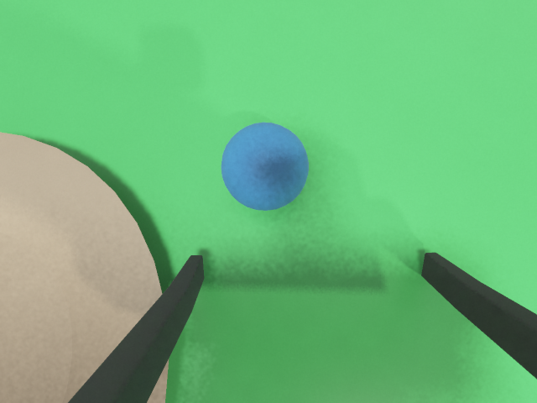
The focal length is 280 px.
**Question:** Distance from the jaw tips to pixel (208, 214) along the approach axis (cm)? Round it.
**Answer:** 2

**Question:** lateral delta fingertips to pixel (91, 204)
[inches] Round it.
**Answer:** left 4

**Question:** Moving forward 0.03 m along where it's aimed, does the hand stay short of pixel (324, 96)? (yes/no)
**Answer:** Yes

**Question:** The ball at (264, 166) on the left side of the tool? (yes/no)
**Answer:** Yes

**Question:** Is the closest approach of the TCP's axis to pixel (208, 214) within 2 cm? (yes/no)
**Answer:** No

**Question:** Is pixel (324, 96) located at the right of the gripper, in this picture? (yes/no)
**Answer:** Yes

